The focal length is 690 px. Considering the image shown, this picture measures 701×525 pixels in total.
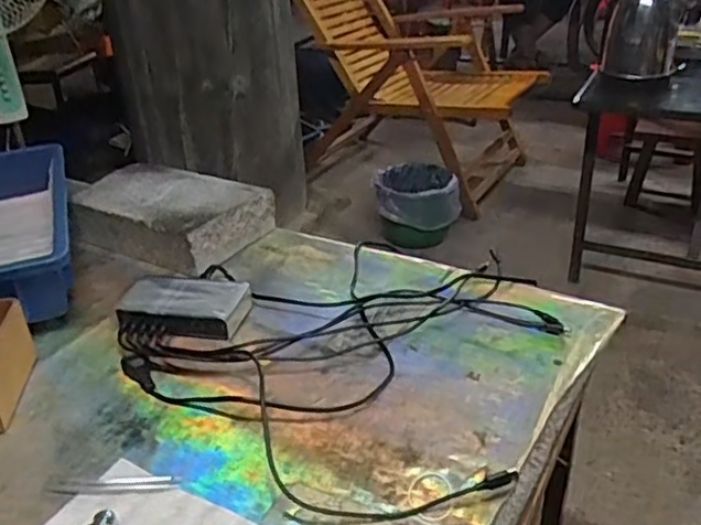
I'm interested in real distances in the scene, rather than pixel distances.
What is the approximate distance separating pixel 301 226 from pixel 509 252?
0.566 meters

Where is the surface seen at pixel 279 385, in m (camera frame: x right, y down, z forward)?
(-0.065, 0.112, 0.626)

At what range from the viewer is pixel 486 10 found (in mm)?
2140

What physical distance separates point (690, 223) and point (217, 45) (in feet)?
4.141

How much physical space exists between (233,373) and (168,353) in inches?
2.49

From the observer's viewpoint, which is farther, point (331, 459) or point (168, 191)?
point (168, 191)

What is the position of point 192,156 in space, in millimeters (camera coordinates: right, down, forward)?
(-388, -261, 1687)

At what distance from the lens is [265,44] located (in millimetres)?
1607

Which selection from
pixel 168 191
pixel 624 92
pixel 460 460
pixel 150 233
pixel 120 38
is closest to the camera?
pixel 460 460

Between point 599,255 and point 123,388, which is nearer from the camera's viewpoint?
point 123,388

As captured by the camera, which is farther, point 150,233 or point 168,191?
point 168,191

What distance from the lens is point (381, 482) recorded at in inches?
21.00

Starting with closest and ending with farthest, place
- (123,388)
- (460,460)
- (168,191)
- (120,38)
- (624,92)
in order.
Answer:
(460,460), (123,388), (168,191), (624,92), (120,38)

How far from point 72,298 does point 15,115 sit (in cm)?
71.9

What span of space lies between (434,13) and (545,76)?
0.405 m

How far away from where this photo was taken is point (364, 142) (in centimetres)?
237.8

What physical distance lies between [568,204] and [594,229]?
9.02 inches

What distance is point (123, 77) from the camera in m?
1.629

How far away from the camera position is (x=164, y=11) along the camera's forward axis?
4.802 ft

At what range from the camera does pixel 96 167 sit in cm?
213.1

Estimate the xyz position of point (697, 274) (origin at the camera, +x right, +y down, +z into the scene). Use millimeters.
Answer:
(784, 26, 1555)

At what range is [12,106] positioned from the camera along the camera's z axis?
130.1cm

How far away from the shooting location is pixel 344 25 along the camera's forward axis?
6.528ft
